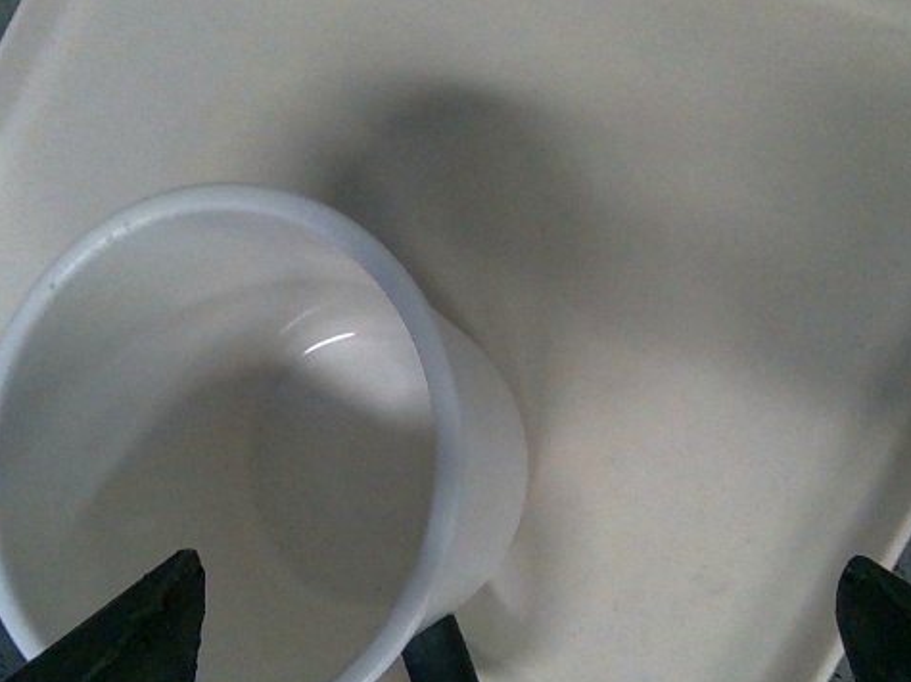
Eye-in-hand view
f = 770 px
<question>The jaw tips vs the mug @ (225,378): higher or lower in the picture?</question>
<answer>lower</answer>
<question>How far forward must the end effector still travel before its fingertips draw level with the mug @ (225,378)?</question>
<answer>9.9cm</answer>
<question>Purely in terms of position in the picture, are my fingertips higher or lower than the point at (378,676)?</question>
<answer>higher</answer>
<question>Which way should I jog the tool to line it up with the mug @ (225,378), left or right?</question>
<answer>left</answer>
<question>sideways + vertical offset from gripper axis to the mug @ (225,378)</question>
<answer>left: 6.9cm and down: 2.3cm</answer>
